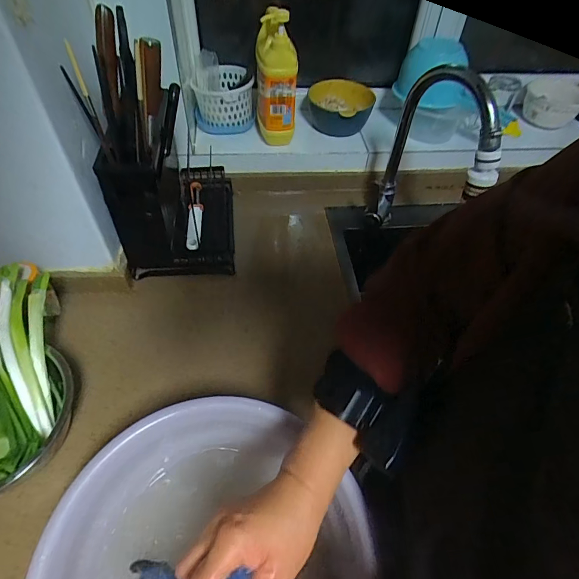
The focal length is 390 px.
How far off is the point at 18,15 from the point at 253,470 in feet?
1.870

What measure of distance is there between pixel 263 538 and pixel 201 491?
20.7 cm

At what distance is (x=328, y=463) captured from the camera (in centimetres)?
31.6

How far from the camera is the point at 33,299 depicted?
0.519 metres

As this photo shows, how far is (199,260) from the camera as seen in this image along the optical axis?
689 millimetres

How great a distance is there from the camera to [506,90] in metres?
0.885

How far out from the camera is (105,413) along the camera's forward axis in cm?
54.7

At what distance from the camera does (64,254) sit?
2.082ft

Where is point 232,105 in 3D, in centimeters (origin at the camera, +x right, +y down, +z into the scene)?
(-11.9, -38.6, 81.0)

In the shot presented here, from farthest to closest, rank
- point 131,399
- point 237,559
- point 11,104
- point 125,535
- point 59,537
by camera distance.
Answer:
point 131,399, point 11,104, point 125,535, point 59,537, point 237,559

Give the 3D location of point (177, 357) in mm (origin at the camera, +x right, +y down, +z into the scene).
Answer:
(-175, 107, 604)

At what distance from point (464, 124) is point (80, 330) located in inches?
35.48

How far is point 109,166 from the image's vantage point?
537mm

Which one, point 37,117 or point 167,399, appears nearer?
point 37,117

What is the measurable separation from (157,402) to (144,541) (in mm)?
188

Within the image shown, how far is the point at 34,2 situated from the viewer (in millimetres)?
603

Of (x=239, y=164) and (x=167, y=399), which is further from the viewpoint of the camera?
(x=239, y=164)

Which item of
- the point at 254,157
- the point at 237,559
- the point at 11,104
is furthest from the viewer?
the point at 254,157

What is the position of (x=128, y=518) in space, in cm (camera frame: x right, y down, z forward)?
(-17.5, 25.0, 42.1)

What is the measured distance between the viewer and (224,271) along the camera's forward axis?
72.1cm

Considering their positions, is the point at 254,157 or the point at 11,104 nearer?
the point at 11,104

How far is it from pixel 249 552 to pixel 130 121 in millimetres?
507

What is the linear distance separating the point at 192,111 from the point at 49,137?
0.376m
